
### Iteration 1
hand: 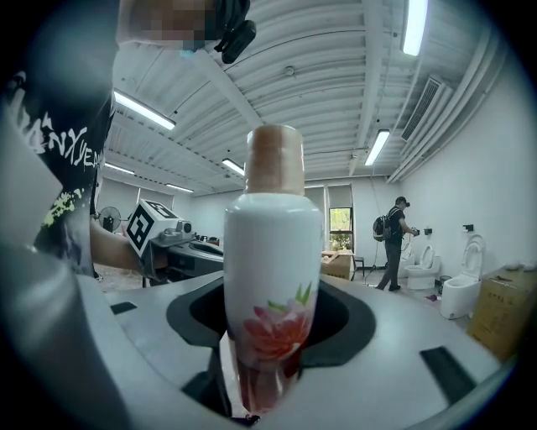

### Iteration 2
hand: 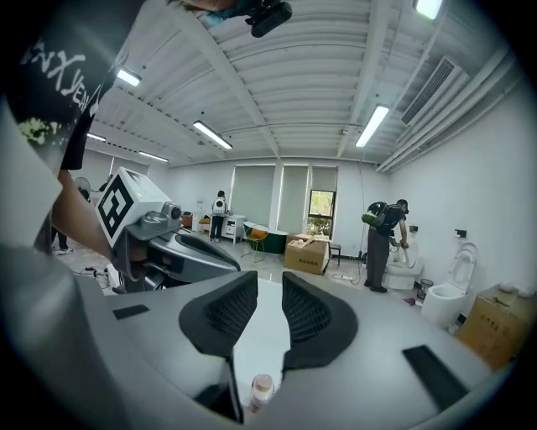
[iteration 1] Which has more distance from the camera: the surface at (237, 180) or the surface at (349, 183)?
The surface at (237, 180) sits farther back.

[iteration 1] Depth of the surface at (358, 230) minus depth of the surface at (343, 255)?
1.03 m behind.

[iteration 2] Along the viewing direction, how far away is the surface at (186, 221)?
Maybe 4.59 m.

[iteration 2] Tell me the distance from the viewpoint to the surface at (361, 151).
It's 2.73 m away.

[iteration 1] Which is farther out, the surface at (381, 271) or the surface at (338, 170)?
the surface at (338, 170)

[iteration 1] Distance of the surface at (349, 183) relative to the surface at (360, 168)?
Best guess: 0.57 m.

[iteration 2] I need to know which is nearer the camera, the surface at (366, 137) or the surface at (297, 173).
The surface at (366, 137) is closest.

